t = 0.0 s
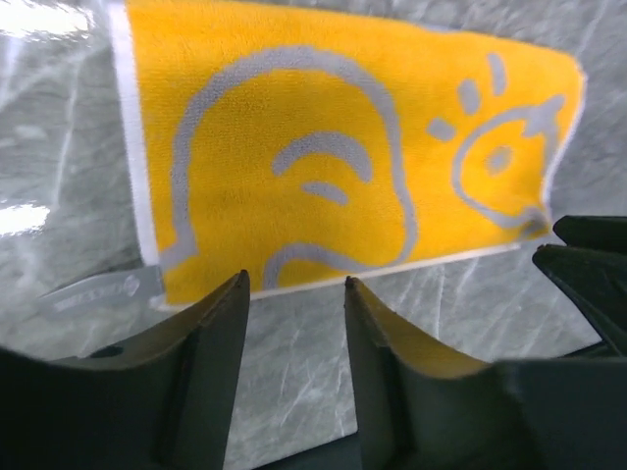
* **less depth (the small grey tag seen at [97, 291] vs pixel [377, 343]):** pixel [377, 343]
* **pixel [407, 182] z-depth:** 20.8 cm
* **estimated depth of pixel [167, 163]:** 14.9 cm
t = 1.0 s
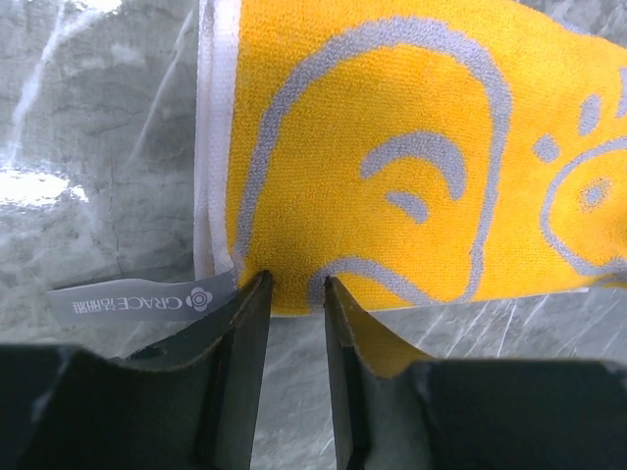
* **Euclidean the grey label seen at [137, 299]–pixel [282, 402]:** 9.3 cm
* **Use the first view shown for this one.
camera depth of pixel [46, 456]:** 4.2 cm
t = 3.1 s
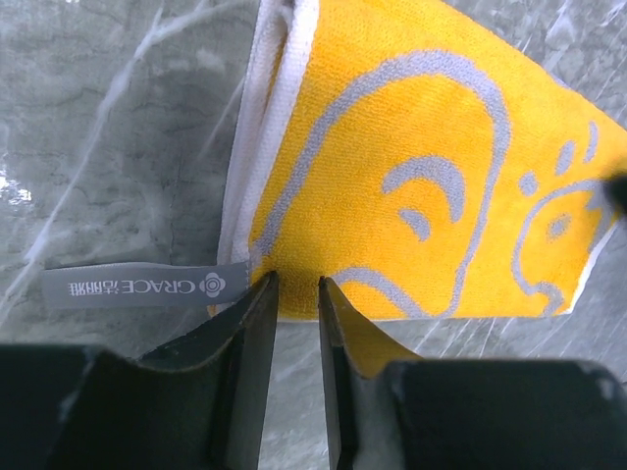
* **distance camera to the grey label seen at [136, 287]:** 12.8 cm
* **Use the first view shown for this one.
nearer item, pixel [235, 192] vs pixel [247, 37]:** pixel [247, 37]
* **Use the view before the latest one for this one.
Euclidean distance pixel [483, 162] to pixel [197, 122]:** 11.6 cm
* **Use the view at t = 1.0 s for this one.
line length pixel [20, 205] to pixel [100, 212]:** 2.2 cm
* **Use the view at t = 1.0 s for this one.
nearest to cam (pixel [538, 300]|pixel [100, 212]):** pixel [100, 212]
